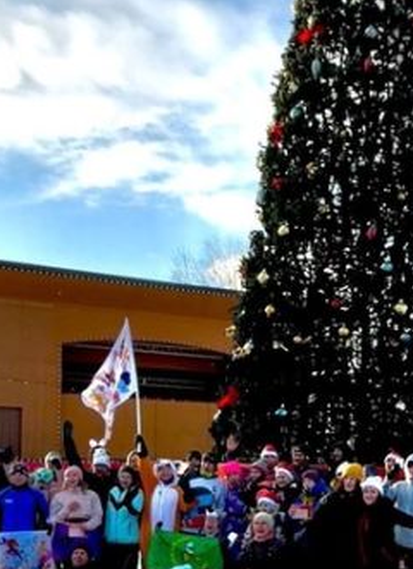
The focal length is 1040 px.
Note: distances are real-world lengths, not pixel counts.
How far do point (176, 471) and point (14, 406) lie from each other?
17.4 metres

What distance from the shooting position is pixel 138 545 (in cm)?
1019

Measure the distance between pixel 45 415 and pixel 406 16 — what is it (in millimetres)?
16924

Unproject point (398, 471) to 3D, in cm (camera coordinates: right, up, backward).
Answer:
(210, -205, -1149)

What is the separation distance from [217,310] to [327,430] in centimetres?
1602

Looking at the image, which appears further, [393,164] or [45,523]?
[393,164]

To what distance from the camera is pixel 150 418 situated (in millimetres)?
29612

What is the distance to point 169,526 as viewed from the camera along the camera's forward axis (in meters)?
10.4

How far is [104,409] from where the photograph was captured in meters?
20.6

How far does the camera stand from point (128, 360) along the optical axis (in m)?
19.0

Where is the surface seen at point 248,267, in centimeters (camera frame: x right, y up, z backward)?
(59, 24, -1464)

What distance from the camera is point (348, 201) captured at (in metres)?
14.2

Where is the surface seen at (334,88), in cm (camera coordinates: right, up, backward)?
(179, 274, -1435)

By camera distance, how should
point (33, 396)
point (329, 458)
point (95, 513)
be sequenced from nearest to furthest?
point (95, 513) < point (329, 458) < point (33, 396)

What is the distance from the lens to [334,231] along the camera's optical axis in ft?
46.5

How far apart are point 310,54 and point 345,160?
162 cm

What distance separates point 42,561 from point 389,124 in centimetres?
752

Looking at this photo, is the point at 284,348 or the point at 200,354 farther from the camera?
the point at 200,354

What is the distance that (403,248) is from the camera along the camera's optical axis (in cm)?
1404

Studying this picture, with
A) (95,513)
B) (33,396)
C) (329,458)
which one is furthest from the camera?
(33,396)

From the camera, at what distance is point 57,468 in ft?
41.4

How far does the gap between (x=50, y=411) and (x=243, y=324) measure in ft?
47.5

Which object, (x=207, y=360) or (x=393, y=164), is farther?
(x=207, y=360)
